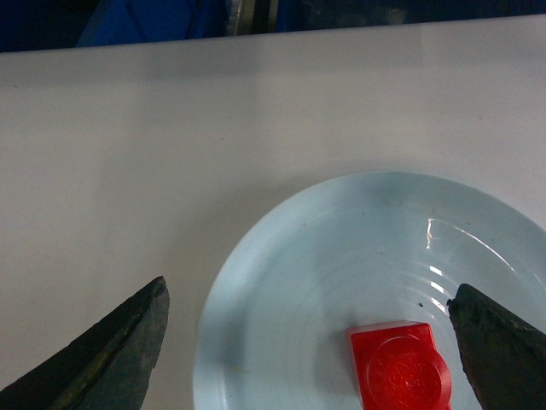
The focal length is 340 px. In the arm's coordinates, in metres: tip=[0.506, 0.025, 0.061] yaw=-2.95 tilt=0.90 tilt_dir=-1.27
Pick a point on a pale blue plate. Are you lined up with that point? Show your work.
Pale blue plate: at (364, 248)
Where the gripper would land if lowered vertically: (315, 308)
Error right in the picture ≈ 0.025 m
Error up in the picture ≈ 0.030 m
Picture right, in the arm's axes = (cos(yaw), sin(yaw)) = (cos(-2.95), sin(-2.95)) = (-0.982, -0.190)
Picture up, in the arm's axes = (-sin(yaw), cos(yaw)) = (0.190, -0.982)
Move = error right × picture right + error up × picture up = 0.025 × (-0.982, -0.190) + 0.030 × (0.190, -0.982) = (-0.019, -0.034) m
Target = tip + move = (0.506, 0.025) + (-0.019, -0.034) = (0.487, -0.009) m
Length of the move = √((-0.019)² + (-0.034)²) = 0.039 m
Lined up (within 0.02 m)? 0.039 ≥ 0.02, so no
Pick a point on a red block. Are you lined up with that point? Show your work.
Red block: at (403, 375)
Where the gripper would land if lowered vertically: (315, 308)
Error right in the picture ≈ 0.029 m
Error up in the picture ≈ -0.025 m
Picture right, in the arm's axes = (cos(yaw), sin(yaw)) = (cos(-2.95), sin(-2.95)) = (-0.982, -0.190)
Picture up, in the arm's axes = (-sin(yaw), cos(yaw)) = (0.190, -0.982)
Move = error right × picture right + error up × picture up = 0.029 × (-0.982, -0.190) + (-0.025) × (0.190, -0.982) = (-0.033, 0.019) m
Target = tip + move = (0.506, 0.025) + (-0.033, 0.019) = (0.473, 0.044) m
Length of the move = √((-0.033)² + 0.019²) = 0.038 m
Lined up (within 0.02 m)? 0.038 ≥ 0.02, so no
